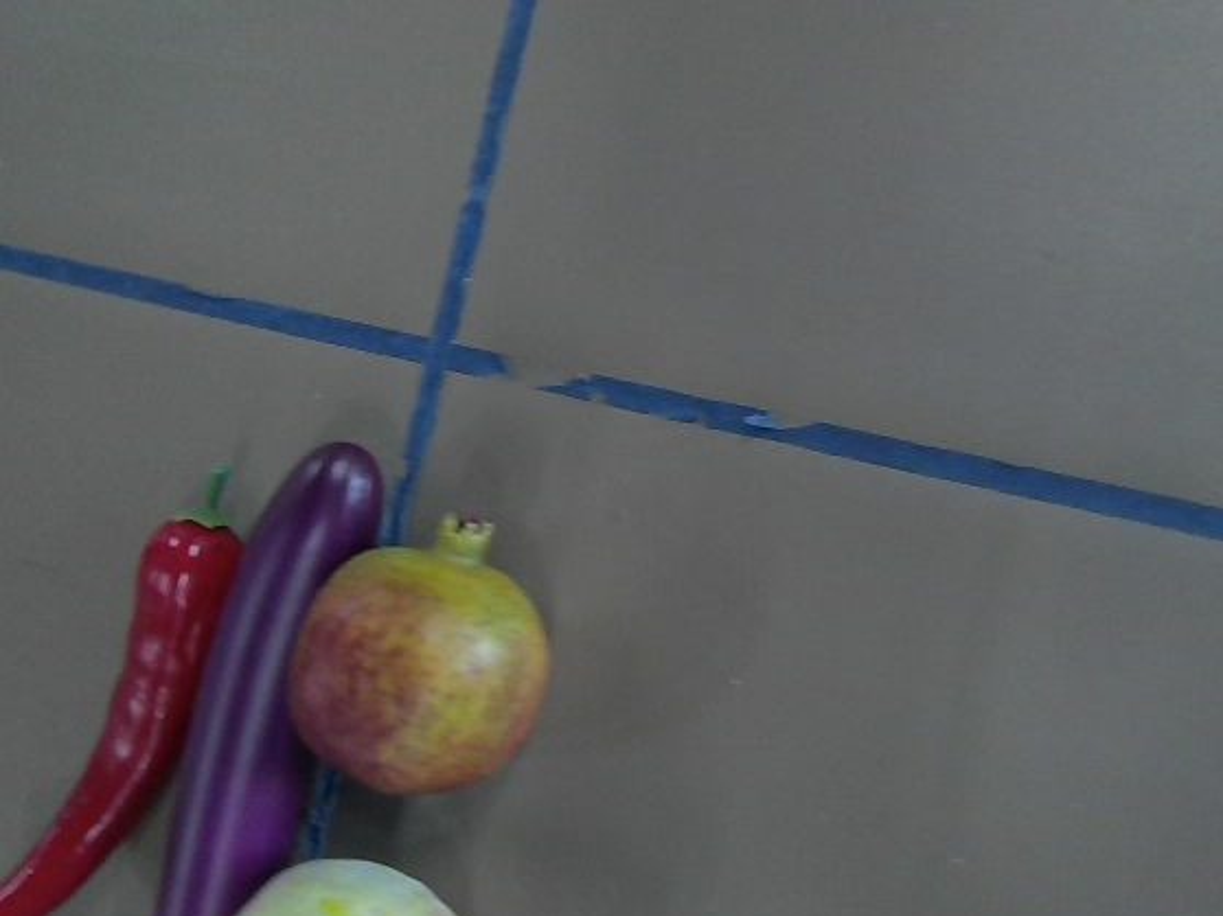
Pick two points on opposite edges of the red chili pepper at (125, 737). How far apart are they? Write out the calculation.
Physical size ≈ 14.9 cm
Edges: (52, 911), (219, 517)
Apparent size = √((219 - 52)² + (911 - 517)²) = 428 px
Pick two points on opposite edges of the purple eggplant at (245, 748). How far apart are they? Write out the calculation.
Physical size ≈ 4.0 cm
Edges: (192, 734), (313, 766)
Apparent size = √((313 - 192)² + (766 - 734)²) = 125 px
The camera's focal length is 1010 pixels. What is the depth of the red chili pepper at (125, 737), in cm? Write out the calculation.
Depth = focal length · physical size / apparent size = 1010 · 14.9 / 428 = 35.2 cm
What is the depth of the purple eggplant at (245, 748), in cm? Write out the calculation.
Depth = focal length · physical size / apparent size = 1010 · 4.0 / 125 = 32.3 cm
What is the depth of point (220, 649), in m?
0.338
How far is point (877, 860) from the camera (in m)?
0.330
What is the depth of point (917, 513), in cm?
33.7
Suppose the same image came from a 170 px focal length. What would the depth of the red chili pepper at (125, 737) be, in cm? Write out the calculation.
Depth = focal length · physical size / apparent size = 170 · 14.9 / 428 = 5.9 cm
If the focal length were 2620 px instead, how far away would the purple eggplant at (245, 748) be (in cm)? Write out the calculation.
Depth = focal length · physical size / apparent size = 2620 · 4.0 / 125 = 83.8 cm
